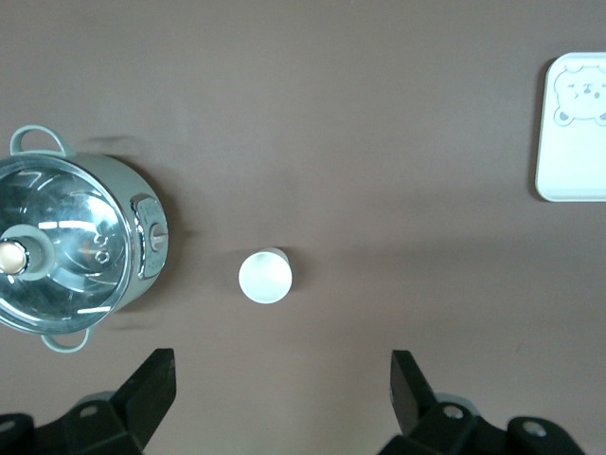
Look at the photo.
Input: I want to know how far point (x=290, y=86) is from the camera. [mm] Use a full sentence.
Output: The distance between the lens and point (x=290, y=86) is 569 mm.
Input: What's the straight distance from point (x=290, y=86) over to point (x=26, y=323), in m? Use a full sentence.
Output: Point (x=26, y=323) lies at a distance from point (x=290, y=86) of about 0.507 m.
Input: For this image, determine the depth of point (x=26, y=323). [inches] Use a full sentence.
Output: The distance between the lens and point (x=26, y=323) is 19.7 in.
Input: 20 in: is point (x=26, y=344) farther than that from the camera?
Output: Yes.
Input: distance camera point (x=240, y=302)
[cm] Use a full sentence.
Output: Point (x=240, y=302) sits 62.7 cm from the camera.
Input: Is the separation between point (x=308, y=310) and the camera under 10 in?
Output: No.
